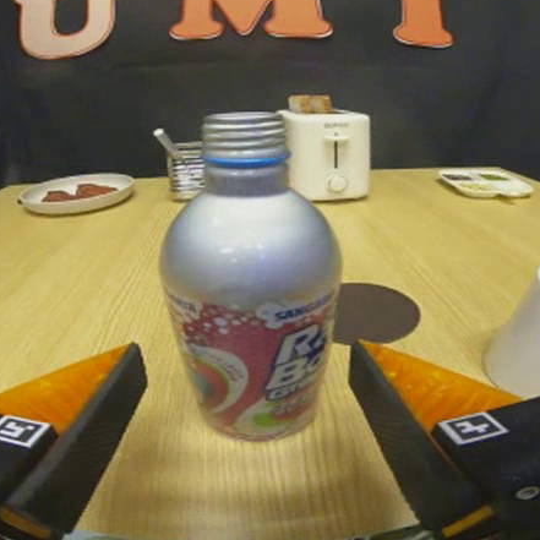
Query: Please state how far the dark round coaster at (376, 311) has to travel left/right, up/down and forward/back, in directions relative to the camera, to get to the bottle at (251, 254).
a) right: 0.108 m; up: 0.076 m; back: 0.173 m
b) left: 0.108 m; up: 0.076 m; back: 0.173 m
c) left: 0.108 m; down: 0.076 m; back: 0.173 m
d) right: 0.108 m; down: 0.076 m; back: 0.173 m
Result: b
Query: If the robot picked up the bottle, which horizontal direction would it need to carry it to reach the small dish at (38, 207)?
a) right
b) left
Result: b
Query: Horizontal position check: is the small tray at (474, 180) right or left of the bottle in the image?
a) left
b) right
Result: b
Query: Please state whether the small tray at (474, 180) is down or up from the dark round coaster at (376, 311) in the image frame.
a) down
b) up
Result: b
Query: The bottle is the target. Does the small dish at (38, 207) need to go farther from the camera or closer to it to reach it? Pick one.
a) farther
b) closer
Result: b
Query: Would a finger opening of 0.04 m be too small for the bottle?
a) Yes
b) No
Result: a
